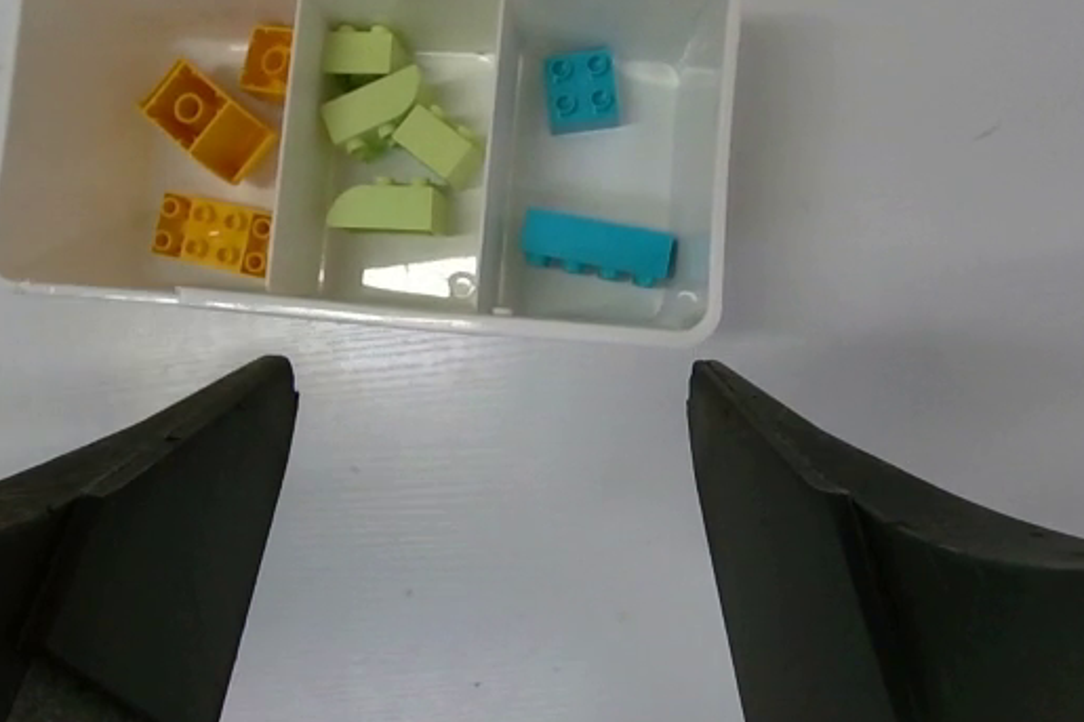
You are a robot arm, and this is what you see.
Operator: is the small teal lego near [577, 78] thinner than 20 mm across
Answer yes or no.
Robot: No
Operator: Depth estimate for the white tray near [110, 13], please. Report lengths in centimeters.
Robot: 36.4
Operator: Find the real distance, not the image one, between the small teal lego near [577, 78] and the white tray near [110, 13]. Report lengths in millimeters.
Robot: 210
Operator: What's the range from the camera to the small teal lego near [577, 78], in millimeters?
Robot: 369
